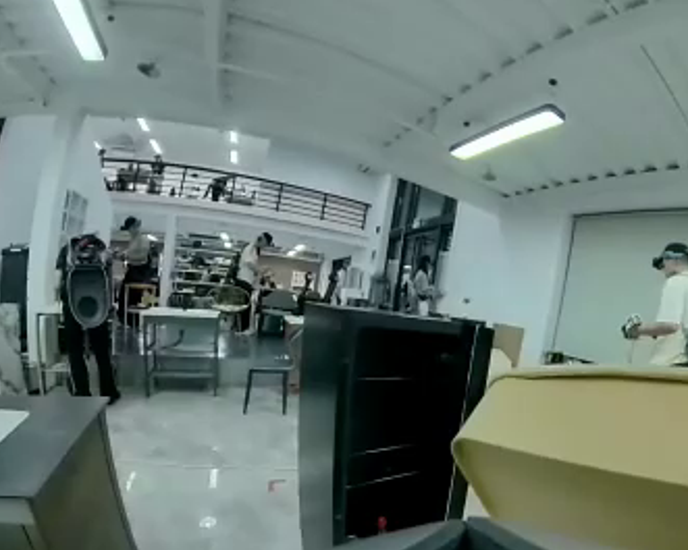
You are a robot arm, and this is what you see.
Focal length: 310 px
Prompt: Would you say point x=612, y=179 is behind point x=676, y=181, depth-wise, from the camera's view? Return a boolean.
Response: True

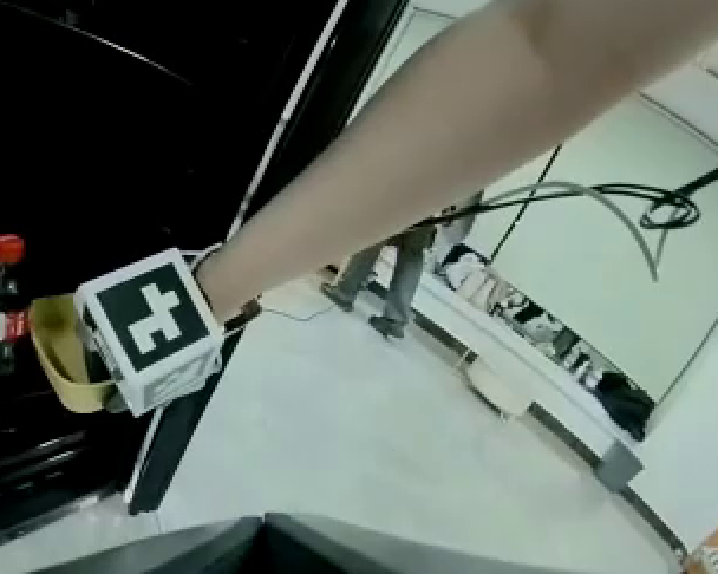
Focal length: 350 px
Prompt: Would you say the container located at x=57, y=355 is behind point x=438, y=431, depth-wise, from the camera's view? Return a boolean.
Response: False

